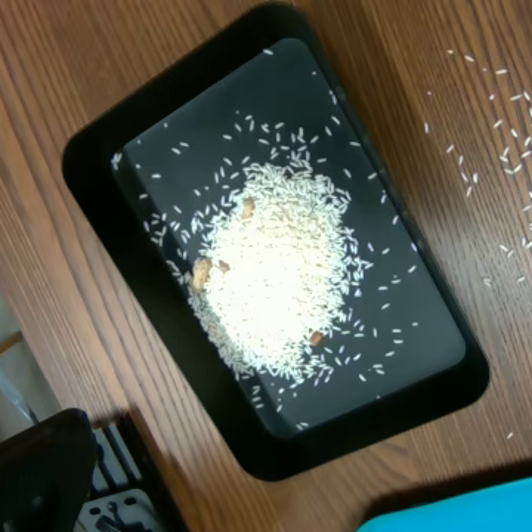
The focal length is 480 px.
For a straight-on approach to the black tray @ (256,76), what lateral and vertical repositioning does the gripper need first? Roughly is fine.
0.05 m to the left and 0.05 m up.

